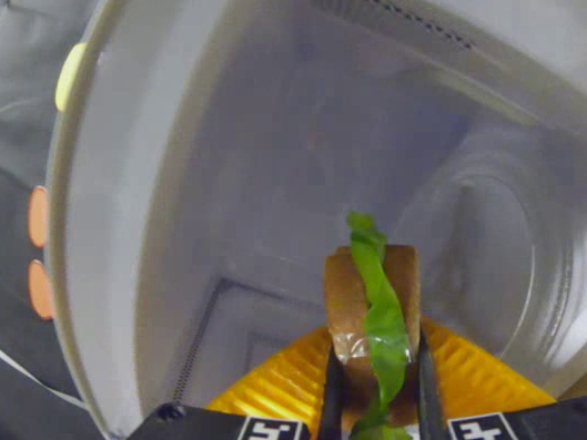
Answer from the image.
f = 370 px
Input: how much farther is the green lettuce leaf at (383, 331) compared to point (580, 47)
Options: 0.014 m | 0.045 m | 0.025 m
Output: 0.045 m
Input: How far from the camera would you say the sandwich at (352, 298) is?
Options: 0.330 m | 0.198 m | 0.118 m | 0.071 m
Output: 0.118 m
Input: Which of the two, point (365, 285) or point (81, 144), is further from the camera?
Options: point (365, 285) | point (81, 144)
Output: point (365, 285)
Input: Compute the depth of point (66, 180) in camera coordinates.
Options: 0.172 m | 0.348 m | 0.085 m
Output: 0.085 m
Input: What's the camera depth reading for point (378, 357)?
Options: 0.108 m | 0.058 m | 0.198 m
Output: 0.108 m
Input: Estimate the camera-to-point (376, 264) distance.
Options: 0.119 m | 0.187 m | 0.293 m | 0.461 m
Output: 0.119 m
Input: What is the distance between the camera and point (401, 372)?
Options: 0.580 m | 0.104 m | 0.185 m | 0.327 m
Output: 0.104 m
